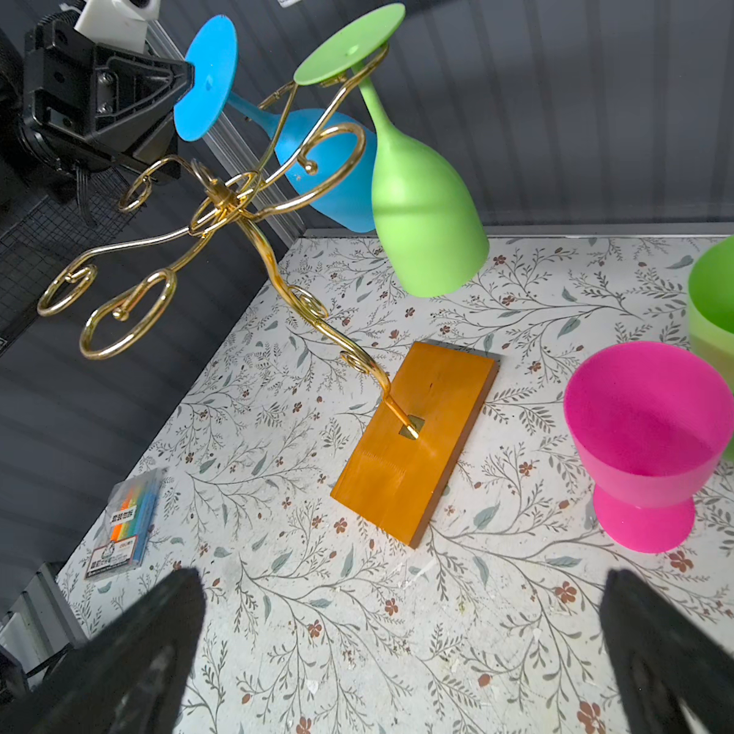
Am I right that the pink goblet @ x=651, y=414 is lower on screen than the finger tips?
no
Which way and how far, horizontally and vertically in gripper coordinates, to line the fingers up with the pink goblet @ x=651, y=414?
17.6cm to the right, 7.4cm down
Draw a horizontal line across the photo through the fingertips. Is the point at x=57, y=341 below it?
no
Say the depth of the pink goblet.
28.5cm
